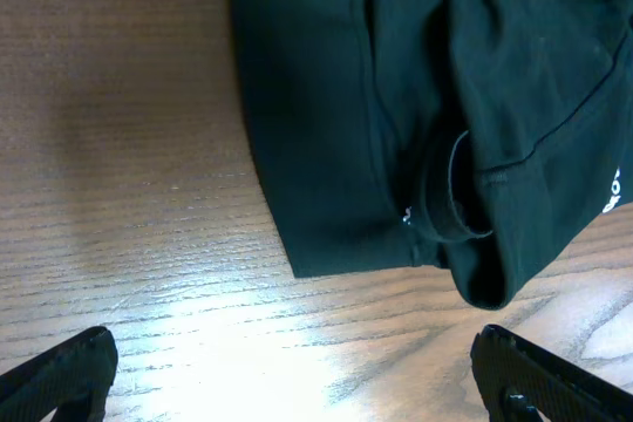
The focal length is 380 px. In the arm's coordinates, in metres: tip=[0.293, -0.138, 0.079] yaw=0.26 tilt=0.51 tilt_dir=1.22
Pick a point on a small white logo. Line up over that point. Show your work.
Small white logo: pixel (610, 206)
Spot straight below the gripper: (235, 274)
Gap right in the image ≈ 0.220 m
Gap up in the image ≈ 0.034 m
Image right, in the arm's axes = (cos(yaw), sin(yaw)) = (cos(0.26), sin(0.26)) = (0.966, 0.257)
Image up, in the arm's axes = (-sin(yaw), cos(yaw)) = (-0.257, 0.966)
Move = gap right * image right + gap up * image up = 0.220 * (0.966, 0.257) + 0.034 * (-0.257, 0.966) = (0.204, 0.089) m
New position = tip + move = (0.293, -0.138) + (0.204, 0.089) = (0.497, -0.049) m
Distance to move = sqrt(0.204^2 + 0.089^2) = 0.223 m
Lined up already (within 0.02 m)? 0.223 >= 0.02, so no
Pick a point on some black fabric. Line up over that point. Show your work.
Black fabric: pixel (465, 115)
Spot straight below the gripper: (235, 274)
Gap right in the image ≈ 0.109 m
Gap up in the image ≈ 0.079 m
Image right, in the arm's axes = (cos(yaw), sin(yaw)) = (cos(0.26), sin(0.26)) = (0.966, 0.257)
Image up, in the arm's axes = (-sin(yaw), cos(yaw)) = (-0.257, 0.966)
Move = gap right * image right + gap up * image up = 0.109 * (0.966, 0.257) + 0.079 * (-0.257, 0.966) = (0.085, 0.104) m
New position = tip + move = (0.293, -0.138) + (0.085, 0.104) = (0.378, -0.034) m
Distance to move = sqrt(0.085^2 + 0.104^2) = 0.134 m
Lined up already (within 0.02 m)? 0.134 >= 0.02, so no
